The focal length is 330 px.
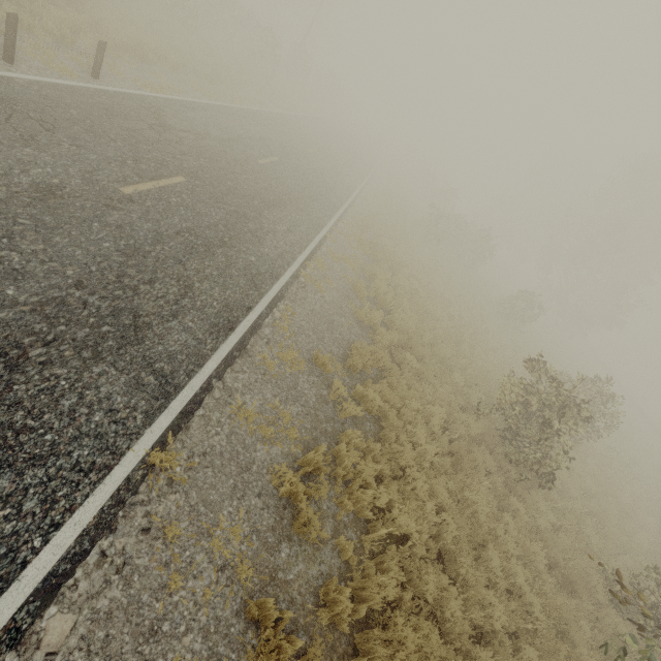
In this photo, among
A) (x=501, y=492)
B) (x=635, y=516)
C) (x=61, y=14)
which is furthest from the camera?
(x=635, y=516)

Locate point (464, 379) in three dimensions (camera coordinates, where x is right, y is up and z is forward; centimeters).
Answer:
(468, -172, 1155)

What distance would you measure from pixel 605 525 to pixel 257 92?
29.0m

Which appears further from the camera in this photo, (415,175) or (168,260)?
(415,175)

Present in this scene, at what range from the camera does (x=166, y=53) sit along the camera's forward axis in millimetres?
14164

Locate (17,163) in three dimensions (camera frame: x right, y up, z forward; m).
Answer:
(-5.31, 2.82, 5.59)

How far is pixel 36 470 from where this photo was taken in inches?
132

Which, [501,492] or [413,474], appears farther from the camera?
[501,492]

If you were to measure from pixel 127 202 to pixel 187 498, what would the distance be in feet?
19.0

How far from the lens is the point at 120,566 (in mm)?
3438

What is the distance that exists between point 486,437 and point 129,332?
983 centimetres

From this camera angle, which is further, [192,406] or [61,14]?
[61,14]

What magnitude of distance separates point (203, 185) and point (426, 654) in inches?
424

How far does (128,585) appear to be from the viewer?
134 inches

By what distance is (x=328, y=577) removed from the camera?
15.5 ft

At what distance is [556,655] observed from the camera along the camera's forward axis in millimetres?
6059

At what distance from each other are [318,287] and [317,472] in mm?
5721

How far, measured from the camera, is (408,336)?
11523mm

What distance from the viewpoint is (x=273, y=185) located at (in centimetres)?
1237

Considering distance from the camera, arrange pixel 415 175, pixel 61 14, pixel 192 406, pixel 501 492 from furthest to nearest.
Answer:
pixel 415 175 > pixel 61 14 > pixel 501 492 > pixel 192 406
